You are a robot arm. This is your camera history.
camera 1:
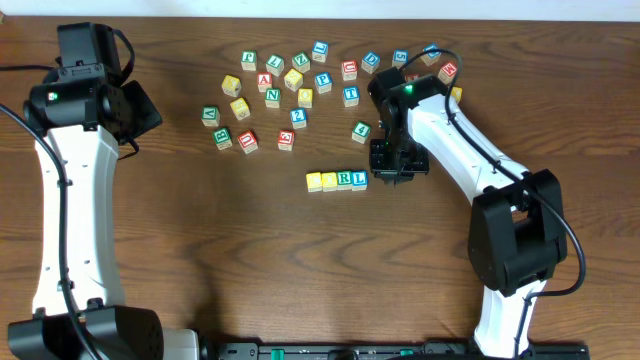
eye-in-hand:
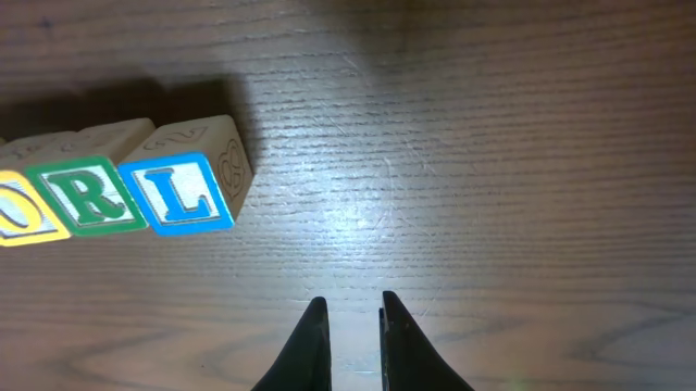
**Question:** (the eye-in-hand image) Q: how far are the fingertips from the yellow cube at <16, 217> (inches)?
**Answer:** 5 in.

